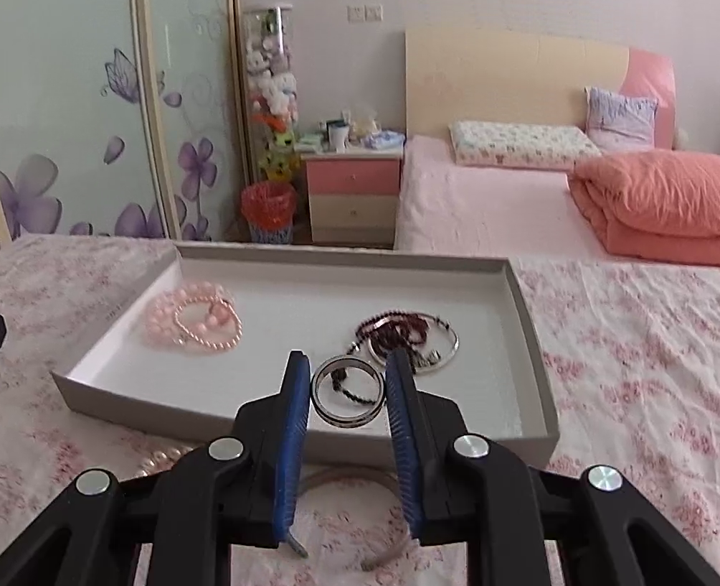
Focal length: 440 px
more distant of point 75,273 / point 533,235: point 533,235
estimated 3D distance, point 621,82 to point 75,273: 94.8 inches
depth to point 442,72: 76.4 inches
point 445,457 range from camera: 3.0 inches
point 34,266 depth: 18.5 inches
